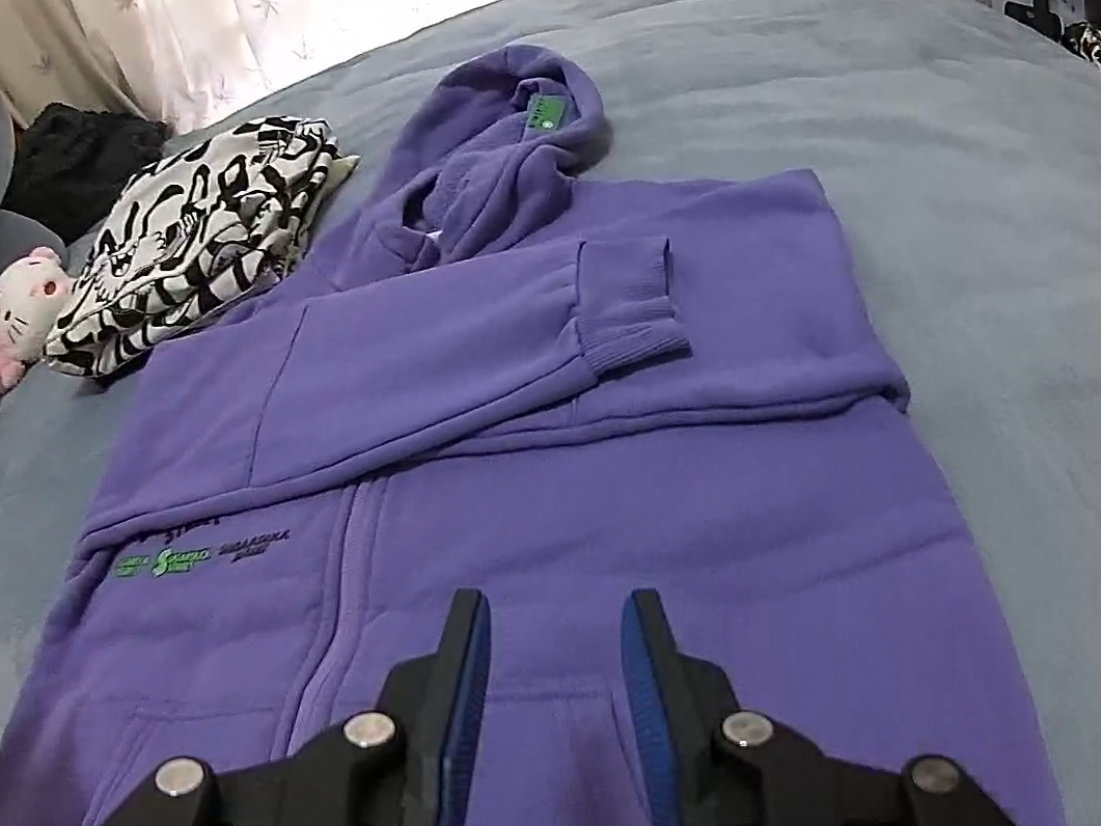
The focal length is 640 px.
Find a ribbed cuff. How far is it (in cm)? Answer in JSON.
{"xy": [624, 310], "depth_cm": 30.1}
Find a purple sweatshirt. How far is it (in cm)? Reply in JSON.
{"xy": [612, 390], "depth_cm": 28.3}
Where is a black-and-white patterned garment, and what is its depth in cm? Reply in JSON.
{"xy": [215, 222], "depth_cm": 45.9}
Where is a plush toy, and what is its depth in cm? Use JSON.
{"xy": [30, 292], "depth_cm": 60.7}
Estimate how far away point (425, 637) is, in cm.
23.0
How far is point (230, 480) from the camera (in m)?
0.320
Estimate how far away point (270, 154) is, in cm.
54.5
